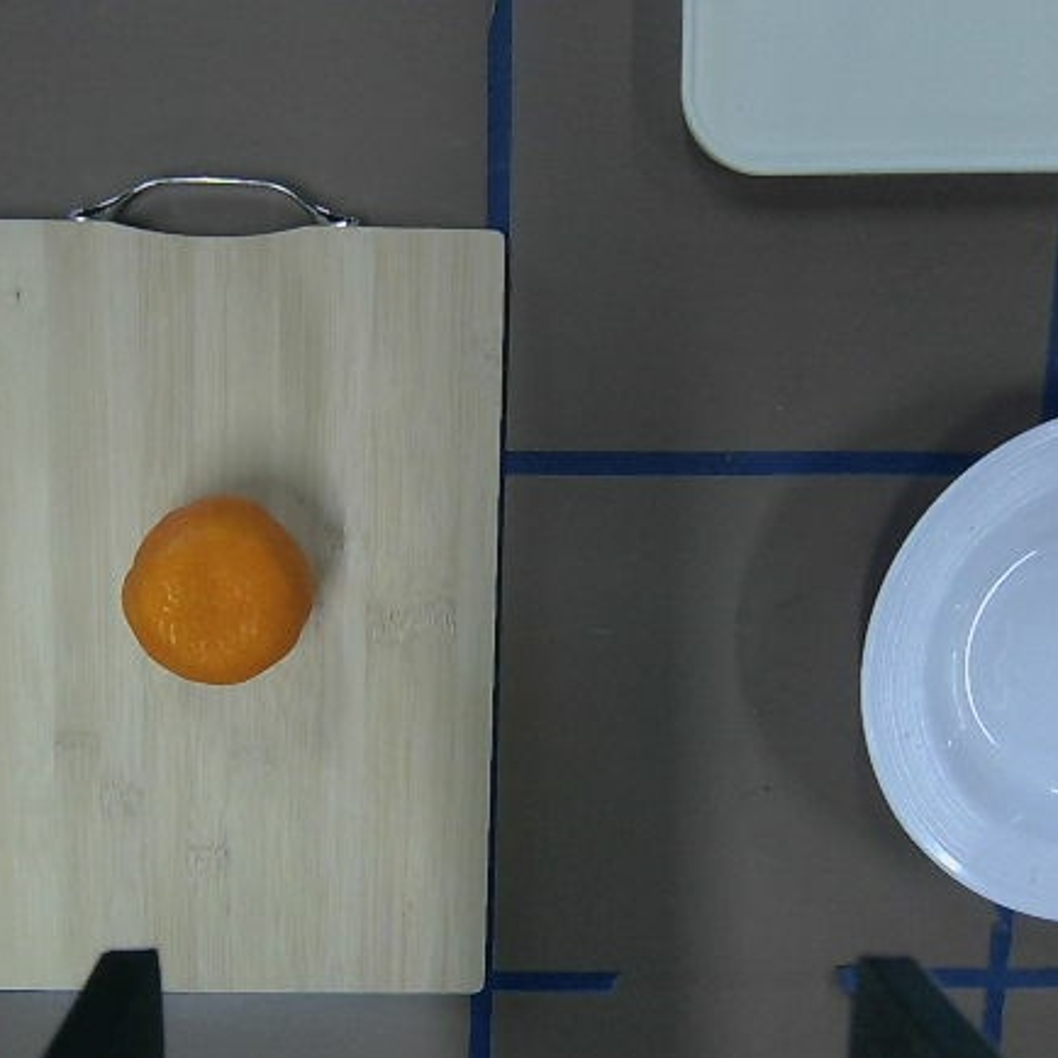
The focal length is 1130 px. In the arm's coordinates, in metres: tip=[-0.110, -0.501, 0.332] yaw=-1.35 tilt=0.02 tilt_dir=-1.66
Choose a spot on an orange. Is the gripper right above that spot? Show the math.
Orange: pixel (220, 583)
Spot straight below the gripper: (432, 631)
Offset right in the image ≈ -0.080 m
Offset up in the image ≈ 0.031 m
Image right, in the arm's axes = (cos(yaw), sin(yaw)) = (cos(-1.35), sin(-1.35)) = (0.219, -0.976)
Image up, in the arm's axes = (-sin(yaw), cos(yaw)) = (0.976, 0.219)
Move = offset right × image right + offset up × image up = -0.080 × (0.219, -0.976) + 0.031 × (0.976, 0.219) = (0.013, 0.085) m
New position = tip + move = (-0.110, -0.501) + (0.013, 0.085) = (-0.097, -0.416) m
Length of the move = √(0.013² + 0.085²) = 0.086 m
Lined up (within 0.02 m)? 0.086 ≥ 0.02, so no
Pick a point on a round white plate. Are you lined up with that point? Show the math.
Round white plate: pixel (1022, 656)
Spot straight below the gripper: (432, 631)
Offset right in the image ≈ 0.260 m
Offset up in the image ≈ -0.018 m
Image right, in the arm's axes = (cos(yaw), sin(yaw)) = (cos(-1.35), sin(-1.35)) = (0.219, -0.976)
Image up, in the arm's axes = (-sin(yaw), cos(yaw)) = (0.976, 0.219)
Move = offset right × image right + offset up × image up = 0.260 × (0.219, -0.976) + (-0.018) × (0.976, 0.219) = (0.039, -0.258) m
New position = tip + move = (-0.110, -0.501) + (0.039, -0.258) = (-0.071, -0.759) m
Length of the move = √(0.039² + (-0.258)²) = 0.261 m
Lined up (within 0.02 m)? 0.261 ≥ 0.02, so no
